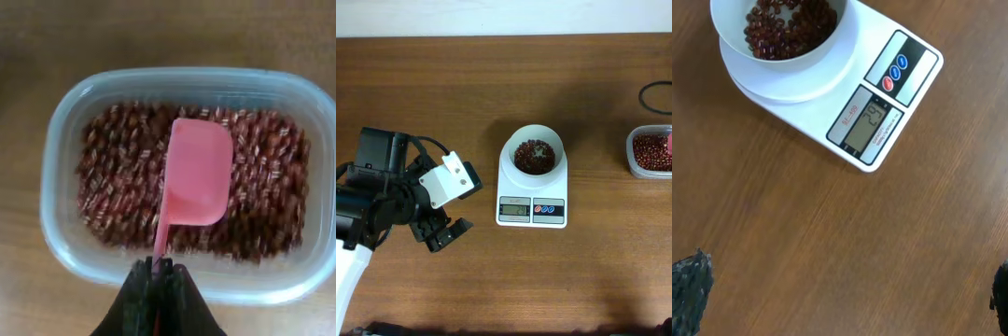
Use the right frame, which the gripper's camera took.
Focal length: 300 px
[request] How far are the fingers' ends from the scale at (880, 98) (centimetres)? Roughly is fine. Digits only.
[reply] 25
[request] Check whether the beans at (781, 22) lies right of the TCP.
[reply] no
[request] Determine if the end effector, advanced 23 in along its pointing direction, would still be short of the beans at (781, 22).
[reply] no
